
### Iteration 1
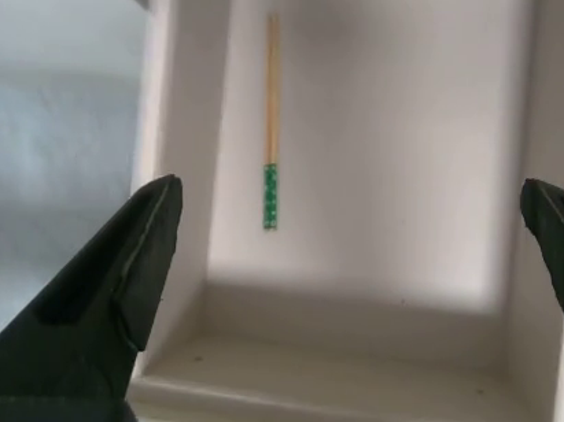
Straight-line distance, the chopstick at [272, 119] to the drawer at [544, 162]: 10.8 inches.
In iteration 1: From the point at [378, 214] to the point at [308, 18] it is 8.8 inches.

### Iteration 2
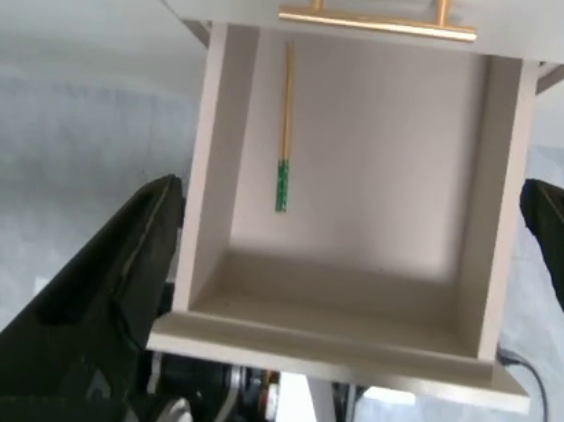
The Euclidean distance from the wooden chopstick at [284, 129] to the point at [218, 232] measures 6.5 inches.
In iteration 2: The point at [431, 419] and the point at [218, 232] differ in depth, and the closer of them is the point at [218, 232].
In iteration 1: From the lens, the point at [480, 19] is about 17.2 inches away.
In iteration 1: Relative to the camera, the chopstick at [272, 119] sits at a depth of 19.4 inches.
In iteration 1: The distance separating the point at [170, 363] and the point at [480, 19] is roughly 17.8 inches.
